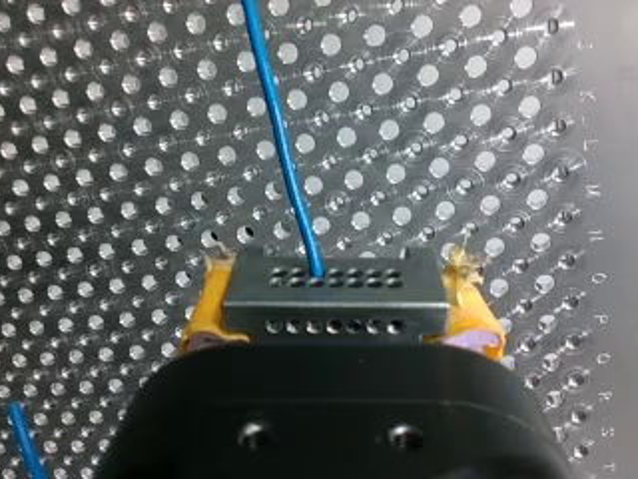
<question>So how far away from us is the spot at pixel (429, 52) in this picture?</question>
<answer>It's 0.284 m away.</answer>
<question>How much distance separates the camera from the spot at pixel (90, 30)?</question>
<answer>It's roughly 0.295 m from the lens.</answer>
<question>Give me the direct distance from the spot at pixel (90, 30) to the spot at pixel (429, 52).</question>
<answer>Around 0.162 m.</answer>
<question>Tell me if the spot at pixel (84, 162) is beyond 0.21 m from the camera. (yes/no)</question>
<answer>yes</answer>
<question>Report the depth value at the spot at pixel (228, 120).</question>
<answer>The spot at pixel (228, 120) sits about 0.296 m away.</answer>
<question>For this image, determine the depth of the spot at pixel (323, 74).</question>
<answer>About 0.295 m.</answer>
